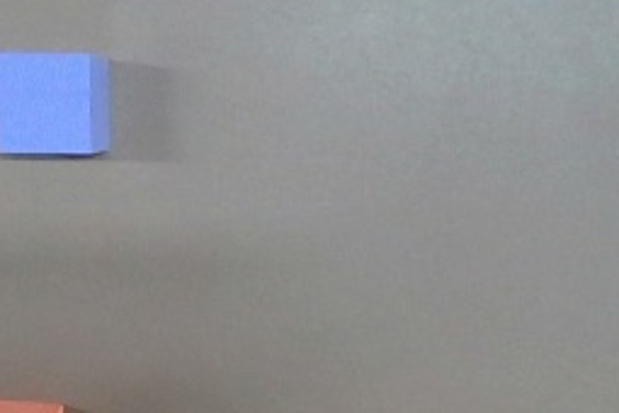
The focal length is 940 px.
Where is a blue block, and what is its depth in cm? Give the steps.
Pixel: (47, 95)
Opposite edges: (49, 54), (49, 154)
Apparent size = 154 - 54 = 100 px
True size ≈ 5.9 cm
Depth = focal length · true size / apparent size = 940 · 5.9 / 100 = 55.5 cm
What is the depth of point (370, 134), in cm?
61.8
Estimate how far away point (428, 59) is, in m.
0.605
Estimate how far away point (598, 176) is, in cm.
61.6
